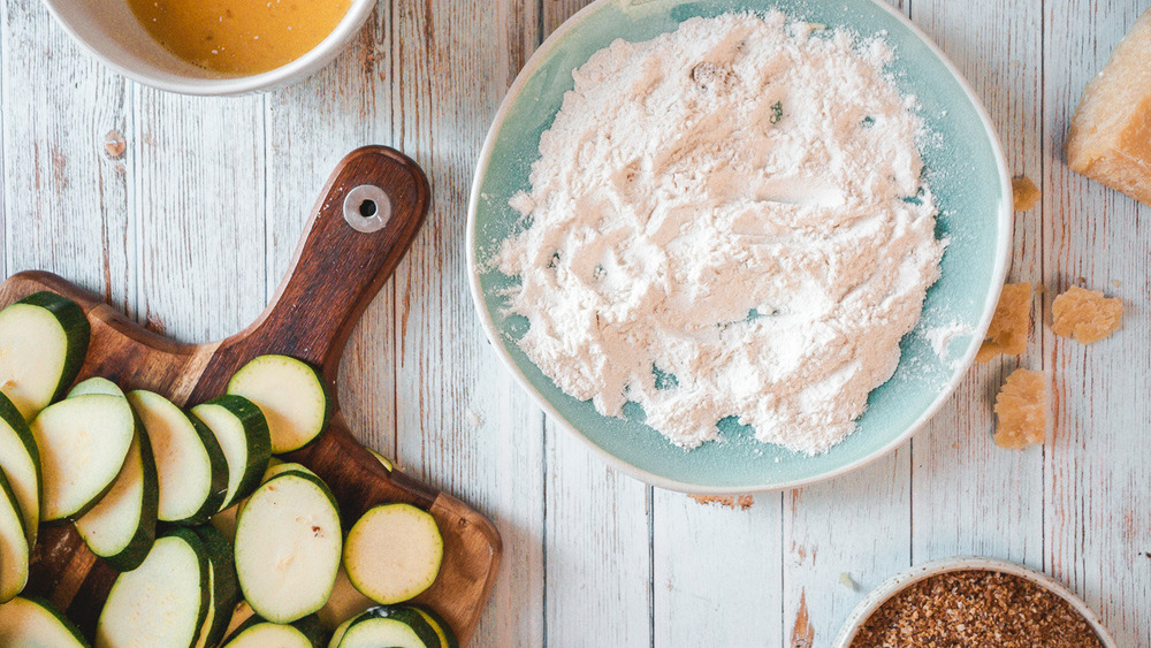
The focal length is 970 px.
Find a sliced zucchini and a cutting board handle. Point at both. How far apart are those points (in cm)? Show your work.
Sliced zucchini: pixel (288, 547), depth ≈ 46.0 cm
Cutting board handle: pixel (337, 261), depth ≈ 47.1 cm
Difference in the image plane ≈ 13.8 cm
Depth difference = 47.1 - 46.0 = 1.1 cm
Straight-line distance = sqrt(difference in the image plane^2 + depth difference^2) = sqrt(13.8^2 + 1.1^2) = 13.8 cm
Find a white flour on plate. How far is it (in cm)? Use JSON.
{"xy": [728, 230], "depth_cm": 44.0}
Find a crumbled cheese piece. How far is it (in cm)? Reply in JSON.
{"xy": [1008, 324], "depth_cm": 47.4}
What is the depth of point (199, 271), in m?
0.50
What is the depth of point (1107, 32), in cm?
47.4
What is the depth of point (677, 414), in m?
0.45
